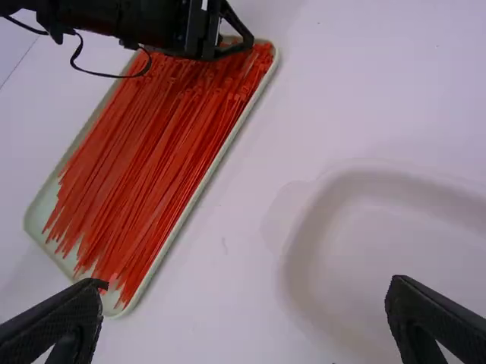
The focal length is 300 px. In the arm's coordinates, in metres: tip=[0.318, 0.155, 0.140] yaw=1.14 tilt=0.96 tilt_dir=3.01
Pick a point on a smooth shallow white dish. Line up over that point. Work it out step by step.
Smooth shallow white dish: at (364, 227)
Going straight down, the gripper lands at: (330, 314)
Offset right in the image ≈ 0.036 m
Offset up in the image ≈ 0.067 m
Image right, in the arm's axes = (cos(yaw), sin(yaw)) = (cos(1.14), sin(1.14)) = (0.418, 0.909)
Image up, in the arm's axes = (-sin(yaw), cos(yaw)) = (-0.909, 0.418)
Move = offset right * image right + offset up * image up = 0.036 * (0.418, 0.909) + 0.067 * (-0.909, 0.418) = (-0.046, 0.061) m
Target = tip + move = (0.318, 0.155) + (-0.046, 0.061) = (0.272, 0.216) m
Distance to move = sqrt((-0.046)^2 + 0.061^2) = 0.076 m
Lined up already (within 0.02 m)? 0.076 >= 0.02, so no
